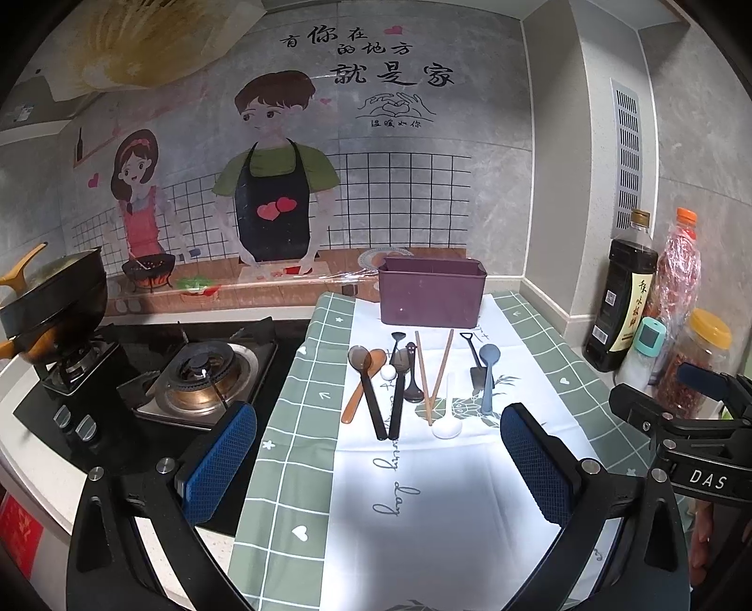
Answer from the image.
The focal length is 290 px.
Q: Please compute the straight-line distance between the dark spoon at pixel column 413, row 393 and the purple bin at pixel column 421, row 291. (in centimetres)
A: 19.0 centimetres
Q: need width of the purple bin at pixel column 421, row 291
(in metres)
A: 0.180 metres
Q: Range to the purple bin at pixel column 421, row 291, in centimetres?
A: 49.0 centimetres
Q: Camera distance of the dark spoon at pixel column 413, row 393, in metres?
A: 0.370 metres
